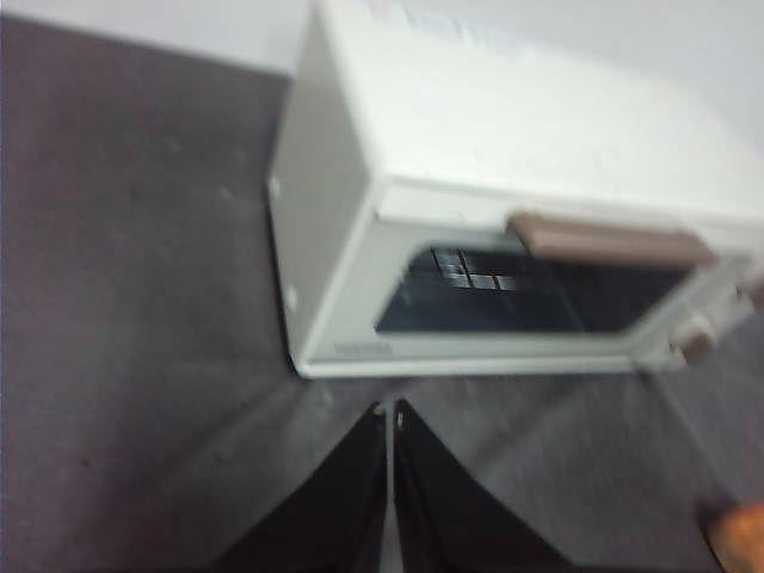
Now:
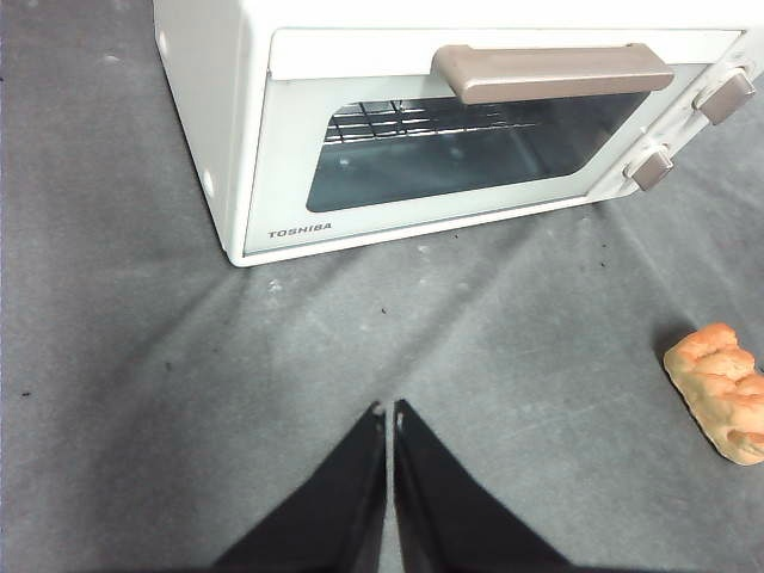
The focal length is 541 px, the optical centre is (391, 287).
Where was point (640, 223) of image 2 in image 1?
[685, 396]
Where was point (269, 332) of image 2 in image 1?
[315, 442]
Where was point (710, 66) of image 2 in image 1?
[750, 253]
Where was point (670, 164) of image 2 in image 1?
[714, 339]
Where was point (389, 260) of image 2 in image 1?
[437, 393]
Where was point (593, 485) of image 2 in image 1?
out of view
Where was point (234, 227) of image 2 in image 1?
[308, 337]
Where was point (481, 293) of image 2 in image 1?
[524, 438]
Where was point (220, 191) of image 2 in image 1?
[301, 305]
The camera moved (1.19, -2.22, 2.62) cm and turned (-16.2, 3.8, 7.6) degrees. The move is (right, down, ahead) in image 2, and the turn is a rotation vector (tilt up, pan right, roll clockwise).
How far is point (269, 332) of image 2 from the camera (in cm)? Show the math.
Match in image 1: (315, 442)
Lens distortion: small
Corrected for the turn = (315, 442) rotated by (16.2, -3.8, -7.6) degrees = (292, 297)
Shift in y = 297 - 332 = -35 px
Pixels from centre = 297 - 287 = 10 px
Depth = (focal length * move down - pixels from centre * move ahead) / shift = (541 * (-2.22) - 10 * 2.62) / (-35) = (-1201.02 - 26.2) / (-35) = -1227.22 / (-35) = 35.1 cm
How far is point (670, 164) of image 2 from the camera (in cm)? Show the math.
Match in image 1: (714, 339)
Lens distortion: small
Corrected for the turn = (714, 339) rotated by (16.2, -3.8, -7.6) degrees = (668, 145)
Shift in y = 145 - 164 = -19 px
Pixels from centre = 145 - 287 = -142 px
Depth = (focal length * move down - pixels from centre * move ahead) / shift = (541 * (-2.22) - (-142) * 2.62) / (-19) = (-1201.02 - (-372.04)) / (-19) = -828.98 / (-19) = 43.6 cm
